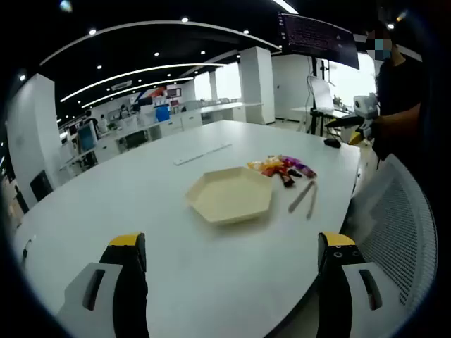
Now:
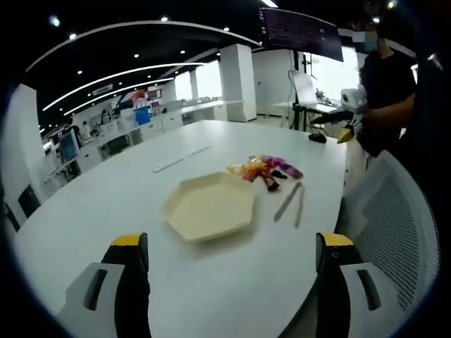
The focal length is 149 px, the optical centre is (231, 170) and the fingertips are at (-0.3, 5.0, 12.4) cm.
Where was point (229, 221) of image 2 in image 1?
[248, 209]
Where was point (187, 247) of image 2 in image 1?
[208, 228]
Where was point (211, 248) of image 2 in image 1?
[230, 231]
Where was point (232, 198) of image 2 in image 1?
[251, 190]
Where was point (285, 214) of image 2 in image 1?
[298, 207]
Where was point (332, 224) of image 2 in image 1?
[339, 222]
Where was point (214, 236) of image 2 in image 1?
[234, 220]
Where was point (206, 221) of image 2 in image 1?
[227, 207]
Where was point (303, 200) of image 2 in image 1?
[315, 197]
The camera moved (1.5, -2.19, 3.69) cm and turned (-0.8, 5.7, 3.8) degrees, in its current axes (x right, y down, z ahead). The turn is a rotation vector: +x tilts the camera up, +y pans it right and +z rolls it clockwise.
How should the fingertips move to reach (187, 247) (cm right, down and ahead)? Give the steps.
Match in image 1: (208, 228)
Lens distortion: too large to triangulate
Depth by eye ≈ 24.5 cm
Right of the camera ≈ -8.3 cm
Down from the camera ≈ 14.5 cm
Offset = (right, down, depth) − fingertips = (-8.3, 14.5, 24.5) − (-0.3, 5.0, 12.4) = (-8.0, 9.5, 12.1) cm
If I closed now, would that point be between the fingertips? no
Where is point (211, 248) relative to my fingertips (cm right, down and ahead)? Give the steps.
Match in image 1: (230, 231)
Lens distortion: too large to triangulate
Depth by eye ≈ 24.1 cm
Right of the camera ≈ -3.6 cm
Down from the camera ≈ 14.1 cm
Offset = (right, down, depth) − fingertips = (-3.6, 14.1, 24.1) − (-0.3, 5.0, 12.4) = (-3.3, 9.1, 11.7) cm
If I closed now, would that point be between the fingertips? no
